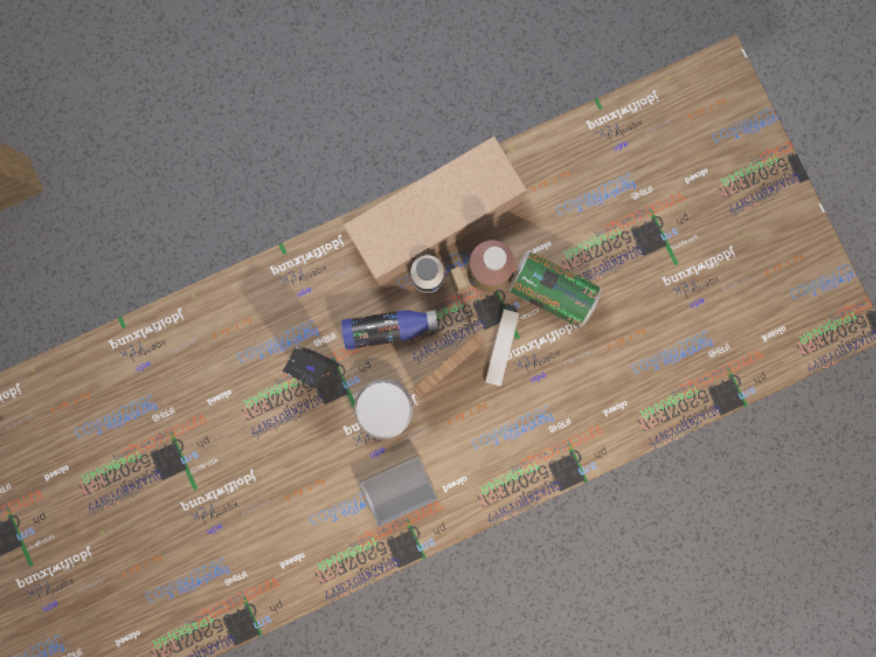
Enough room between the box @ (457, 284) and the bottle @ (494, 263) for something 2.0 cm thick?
no
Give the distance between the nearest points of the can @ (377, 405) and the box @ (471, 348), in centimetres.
1.1
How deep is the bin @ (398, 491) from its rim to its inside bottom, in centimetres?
2.4
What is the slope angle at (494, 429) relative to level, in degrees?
0
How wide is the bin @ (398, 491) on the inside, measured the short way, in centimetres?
6.5
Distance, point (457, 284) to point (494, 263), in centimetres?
6.3
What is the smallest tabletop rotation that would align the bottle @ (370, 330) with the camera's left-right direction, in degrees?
9
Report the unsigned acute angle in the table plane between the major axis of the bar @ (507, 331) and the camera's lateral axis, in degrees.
76
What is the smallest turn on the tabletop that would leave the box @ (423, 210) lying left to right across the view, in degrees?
31
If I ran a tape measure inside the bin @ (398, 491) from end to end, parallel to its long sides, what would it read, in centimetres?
9.1
